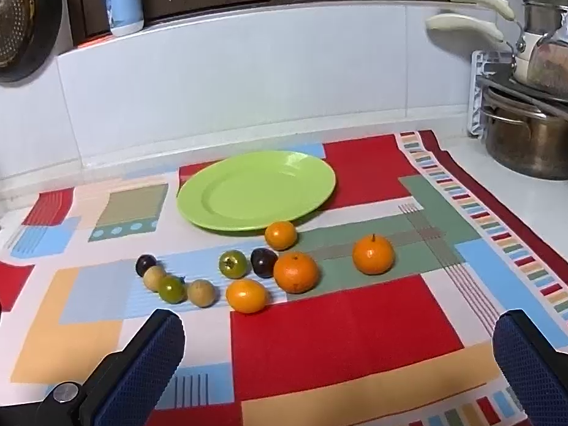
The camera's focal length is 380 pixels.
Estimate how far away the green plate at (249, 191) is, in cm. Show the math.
Physical span ~ 21.8 cm
Opposite edges: (179, 209), (333, 171)
Span in the image = sqrt((333 - 179)**2 + (209 - 171)**2) = 159 px
Depth = focal length * physical span / span in the image = 380 * 21.8 / 159 = 52.1 cm
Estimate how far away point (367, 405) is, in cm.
24.4
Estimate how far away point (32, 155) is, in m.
0.517
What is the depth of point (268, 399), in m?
0.250
